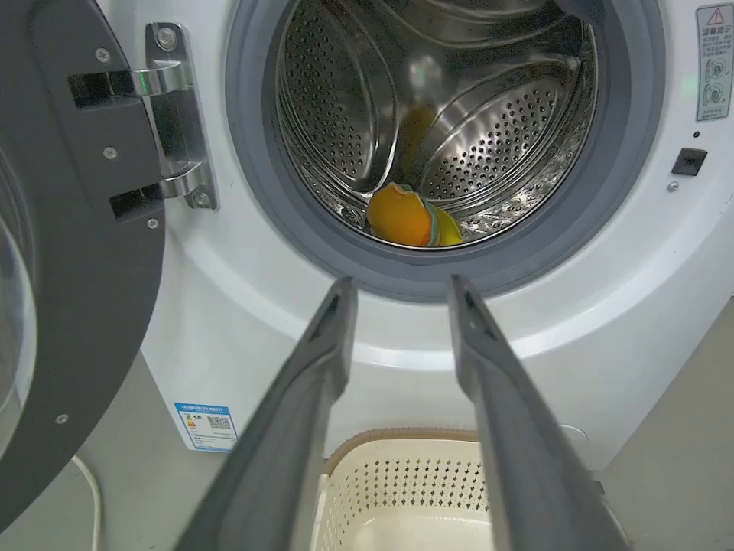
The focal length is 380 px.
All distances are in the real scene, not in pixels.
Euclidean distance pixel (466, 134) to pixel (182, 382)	22.6 inches
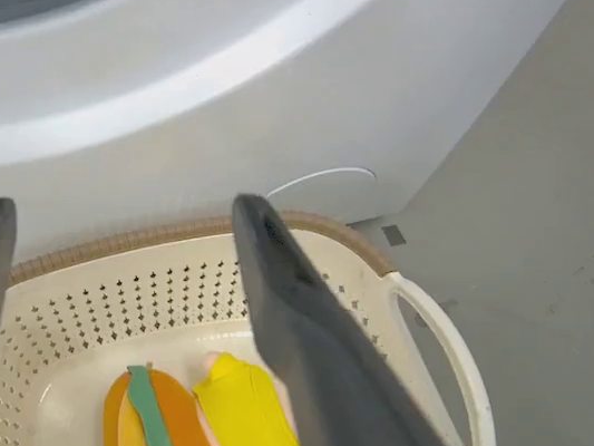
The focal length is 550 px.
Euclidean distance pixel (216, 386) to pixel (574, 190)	17.0 inches
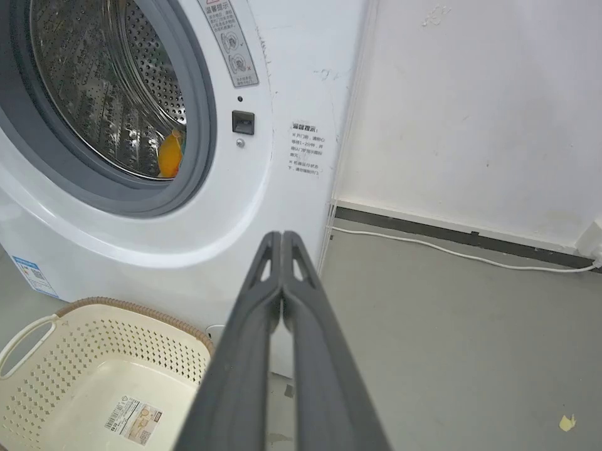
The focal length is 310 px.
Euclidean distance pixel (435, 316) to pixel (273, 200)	22.6 inches
